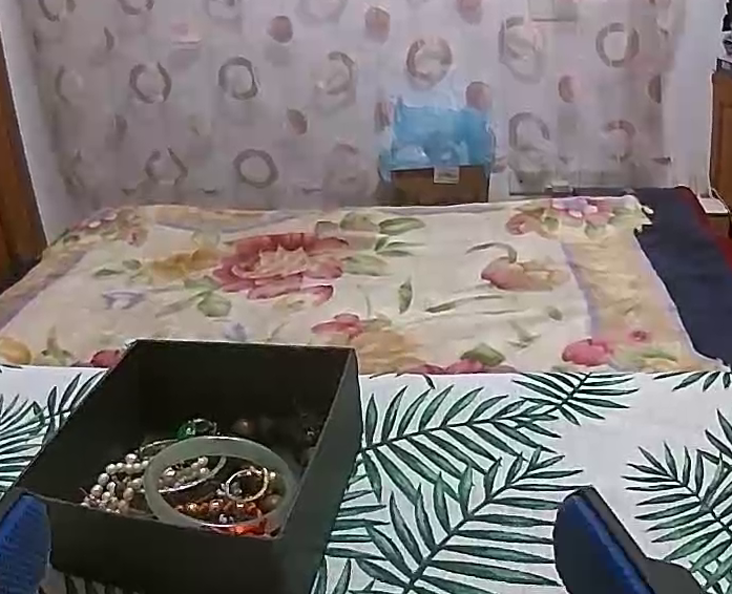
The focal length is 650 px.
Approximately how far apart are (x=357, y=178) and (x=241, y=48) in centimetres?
60.0

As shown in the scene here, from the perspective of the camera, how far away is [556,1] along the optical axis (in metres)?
1.884

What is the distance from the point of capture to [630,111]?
1991 mm

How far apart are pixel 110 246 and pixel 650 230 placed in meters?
1.166

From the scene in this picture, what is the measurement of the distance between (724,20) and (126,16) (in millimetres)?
2063

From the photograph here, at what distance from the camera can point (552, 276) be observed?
1140mm

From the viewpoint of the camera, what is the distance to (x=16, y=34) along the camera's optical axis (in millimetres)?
1996

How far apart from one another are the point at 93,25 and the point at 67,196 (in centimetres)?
68.0

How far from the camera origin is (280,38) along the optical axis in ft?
6.600

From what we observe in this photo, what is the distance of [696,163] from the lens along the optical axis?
2.067 metres

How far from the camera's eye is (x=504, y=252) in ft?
4.112

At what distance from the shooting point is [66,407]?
38.8 cm

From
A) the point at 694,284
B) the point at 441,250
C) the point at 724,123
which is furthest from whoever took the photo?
the point at 724,123

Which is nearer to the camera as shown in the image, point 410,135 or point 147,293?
point 147,293

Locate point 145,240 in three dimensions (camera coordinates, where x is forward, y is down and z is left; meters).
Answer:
(1.385, -0.128, 0.490)

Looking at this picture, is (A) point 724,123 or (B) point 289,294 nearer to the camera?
(B) point 289,294

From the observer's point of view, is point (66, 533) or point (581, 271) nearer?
point (66, 533)

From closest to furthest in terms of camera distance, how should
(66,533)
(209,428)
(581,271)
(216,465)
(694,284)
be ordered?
(66,533) → (216,465) → (209,428) → (694,284) → (581,271)

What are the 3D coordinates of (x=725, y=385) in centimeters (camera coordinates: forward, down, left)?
(35.0, 5.2, -22.1)

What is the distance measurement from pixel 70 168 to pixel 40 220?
10.88 inches

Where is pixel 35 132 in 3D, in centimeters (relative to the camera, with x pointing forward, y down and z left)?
(217.9, -64.1, 124.4)

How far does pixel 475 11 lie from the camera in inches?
76.50

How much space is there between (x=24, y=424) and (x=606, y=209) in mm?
1304
